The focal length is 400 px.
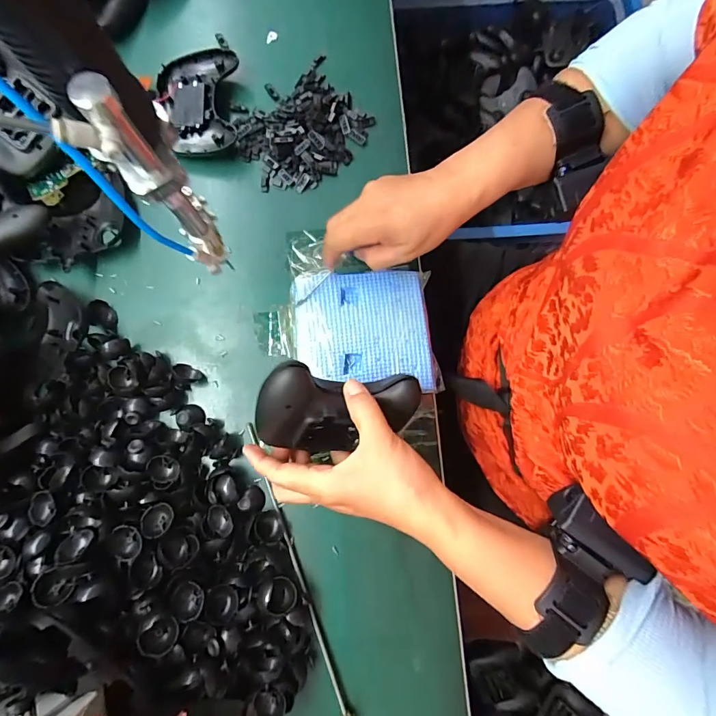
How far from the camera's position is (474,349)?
0.45 m

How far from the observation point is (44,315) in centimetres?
40.0

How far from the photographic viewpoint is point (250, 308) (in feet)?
1.35

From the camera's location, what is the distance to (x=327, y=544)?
36.5 centimetres

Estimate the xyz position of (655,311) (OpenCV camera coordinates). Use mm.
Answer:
(150, -24, 201)

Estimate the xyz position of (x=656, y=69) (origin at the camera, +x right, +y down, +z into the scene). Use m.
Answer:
(0.220, -0.213, 0.294)

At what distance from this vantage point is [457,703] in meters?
0.34

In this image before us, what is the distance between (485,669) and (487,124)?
3.389 feet

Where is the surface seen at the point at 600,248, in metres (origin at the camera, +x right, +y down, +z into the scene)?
(0.142, -0.064, 0.233)

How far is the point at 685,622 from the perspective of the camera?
0.812 ft

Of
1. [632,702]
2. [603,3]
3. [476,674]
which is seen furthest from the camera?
[603,3]

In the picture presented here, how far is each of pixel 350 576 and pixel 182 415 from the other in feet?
0.70

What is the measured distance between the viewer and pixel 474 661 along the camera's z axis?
2.121 ft

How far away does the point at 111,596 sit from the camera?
0.31 metres

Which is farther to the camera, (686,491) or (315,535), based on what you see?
(315,535)

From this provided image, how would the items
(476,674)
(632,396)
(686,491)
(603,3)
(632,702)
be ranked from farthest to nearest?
(603,3)
(476,674)
(632,702)
(632,396)
(686,491)

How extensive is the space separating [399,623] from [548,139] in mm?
430

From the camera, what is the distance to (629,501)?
20.7cm

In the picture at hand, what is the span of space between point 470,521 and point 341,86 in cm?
45.9

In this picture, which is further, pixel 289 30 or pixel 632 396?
pixel 289 30

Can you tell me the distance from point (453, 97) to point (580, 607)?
99.7 centimetres

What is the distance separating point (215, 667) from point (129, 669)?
6.2cm

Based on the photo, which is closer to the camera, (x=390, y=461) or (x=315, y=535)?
(x=390, y=461)
